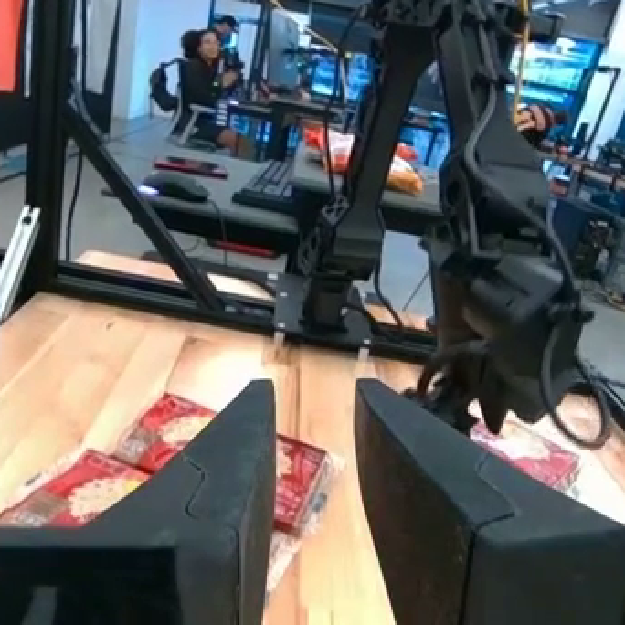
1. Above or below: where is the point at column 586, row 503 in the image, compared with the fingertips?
below
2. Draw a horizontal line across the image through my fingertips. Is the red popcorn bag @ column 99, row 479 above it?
no
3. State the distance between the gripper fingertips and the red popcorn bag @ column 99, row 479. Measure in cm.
approx. 37.0 cm
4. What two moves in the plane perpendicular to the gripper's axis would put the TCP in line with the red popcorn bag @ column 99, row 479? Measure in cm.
13.3 cm left / 22.2 cm down
